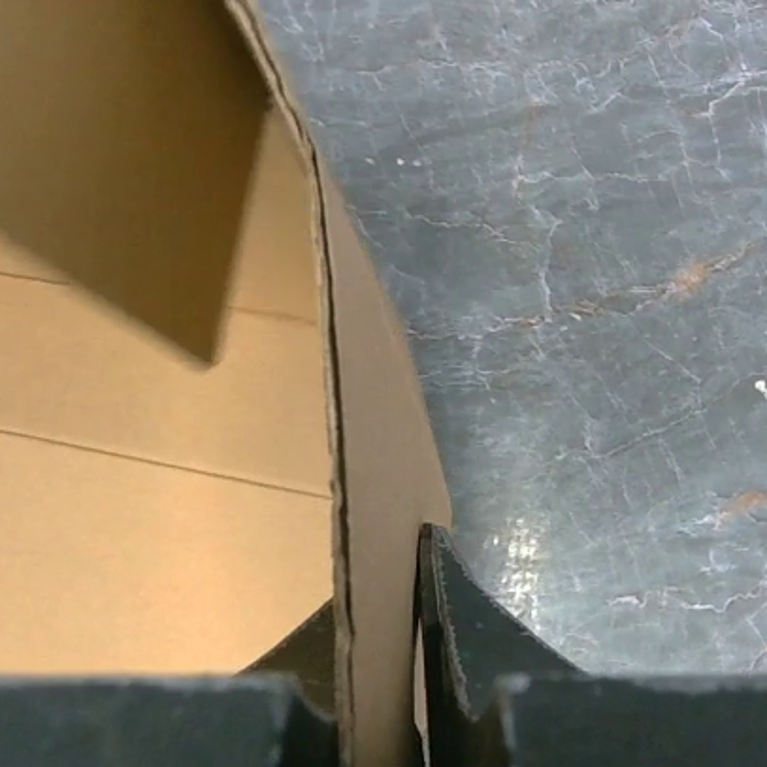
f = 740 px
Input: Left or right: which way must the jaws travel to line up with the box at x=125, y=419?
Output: The answer is left.
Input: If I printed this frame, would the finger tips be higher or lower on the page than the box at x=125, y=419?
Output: In the frame, the finger tips appear lower than the box at x=125, y=419.
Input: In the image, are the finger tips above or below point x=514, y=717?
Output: In the image, the finger tips are above point x=514, y=717.
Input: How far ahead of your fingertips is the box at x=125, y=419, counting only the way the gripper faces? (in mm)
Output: Around 119 mm forward.
